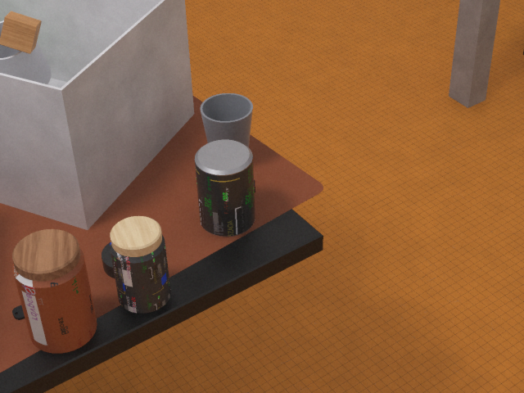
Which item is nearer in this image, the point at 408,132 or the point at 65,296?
the point at 65,296

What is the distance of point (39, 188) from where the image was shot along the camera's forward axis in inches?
49.11

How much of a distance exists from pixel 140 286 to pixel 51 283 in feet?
0.389

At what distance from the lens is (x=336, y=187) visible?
227.9cm

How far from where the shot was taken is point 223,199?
3.913ft

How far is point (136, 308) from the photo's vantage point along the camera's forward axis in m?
1.121

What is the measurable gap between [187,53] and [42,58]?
212 millimetres

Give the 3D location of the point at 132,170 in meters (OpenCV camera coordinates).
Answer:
(-0.183, -0.036, 1.327)

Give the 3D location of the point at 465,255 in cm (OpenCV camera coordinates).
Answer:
(45.0, 12.9, 208.3)

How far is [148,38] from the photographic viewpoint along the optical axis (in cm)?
127.5

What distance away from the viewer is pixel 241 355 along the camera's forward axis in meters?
1.872

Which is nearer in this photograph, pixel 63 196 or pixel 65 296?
pixel 65 296

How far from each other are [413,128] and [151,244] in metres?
1.504

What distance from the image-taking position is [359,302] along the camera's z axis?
197.8cm

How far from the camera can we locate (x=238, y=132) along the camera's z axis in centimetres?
129.8

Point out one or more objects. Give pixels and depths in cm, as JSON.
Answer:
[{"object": "block", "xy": [20, 32], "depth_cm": 129.0}, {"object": "can", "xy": [225, 187], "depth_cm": 118.1}]

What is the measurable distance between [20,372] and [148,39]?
0.477m

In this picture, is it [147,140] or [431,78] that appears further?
[431,78]
